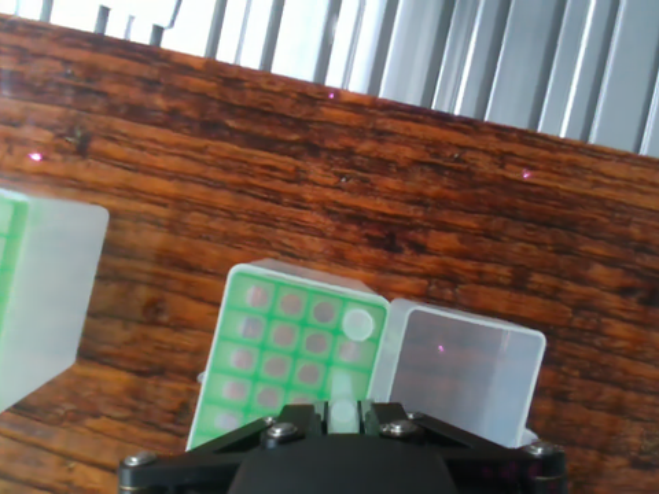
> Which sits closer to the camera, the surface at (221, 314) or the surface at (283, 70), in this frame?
That's the surface at (221, 314).
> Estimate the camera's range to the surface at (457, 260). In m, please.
I'd say 0.457 m.
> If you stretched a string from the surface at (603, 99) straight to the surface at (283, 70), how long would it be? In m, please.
Around 0.238 m, point to point.
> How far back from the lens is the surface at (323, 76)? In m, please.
Roughly 0.454 m from the viewpoint.
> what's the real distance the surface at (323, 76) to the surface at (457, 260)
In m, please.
Estimated: 0.168 m.
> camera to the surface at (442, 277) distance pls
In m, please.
Somewhere near 0.457 m.
